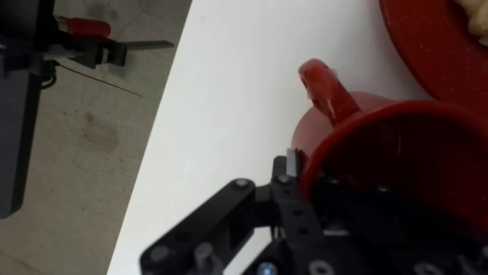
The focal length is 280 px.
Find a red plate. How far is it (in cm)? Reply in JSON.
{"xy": [443, 54], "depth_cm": 17.8}
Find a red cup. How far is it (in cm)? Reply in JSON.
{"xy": [405, 145], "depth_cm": 20.2}
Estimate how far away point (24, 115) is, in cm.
26.8
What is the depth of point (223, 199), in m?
0.12
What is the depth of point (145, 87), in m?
1.40
